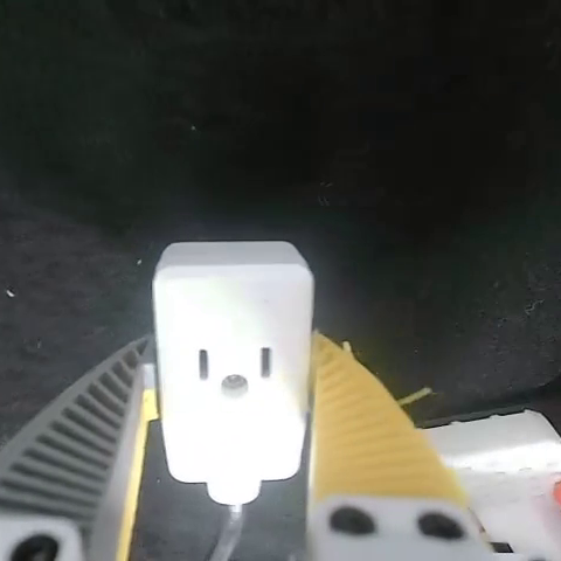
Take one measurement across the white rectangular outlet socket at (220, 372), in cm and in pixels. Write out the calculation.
True size: about 3.1 cm
Edge pixels: (159, 372), (307, 372)
Size in the image = 307 - 159 = 148 px
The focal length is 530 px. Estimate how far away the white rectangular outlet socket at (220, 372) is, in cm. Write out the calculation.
Depth = focal length * true size / size in the image = 530 * 3.1 / 148 = 11.1 cm
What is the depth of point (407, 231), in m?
0.15
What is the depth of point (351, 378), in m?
0.11
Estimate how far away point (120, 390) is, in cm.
10.6
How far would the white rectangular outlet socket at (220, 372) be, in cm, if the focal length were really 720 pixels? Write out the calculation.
Depth = focal length * true size / size in the image = 720 * 3.1 / 148 = 15.1 cm
